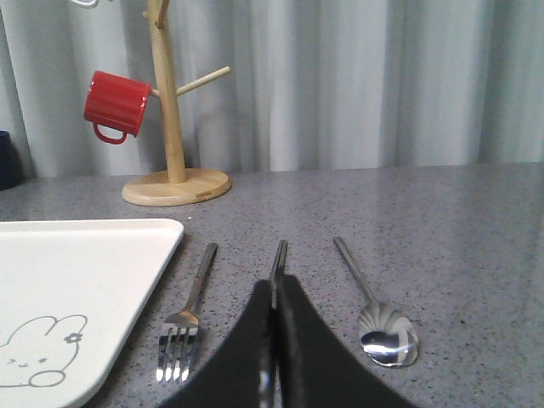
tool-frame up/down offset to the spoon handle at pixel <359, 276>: Down by 11.5 cm.
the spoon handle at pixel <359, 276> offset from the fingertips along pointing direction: 20.3 cm.
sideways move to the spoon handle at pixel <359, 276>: Right by 7.0 cm.
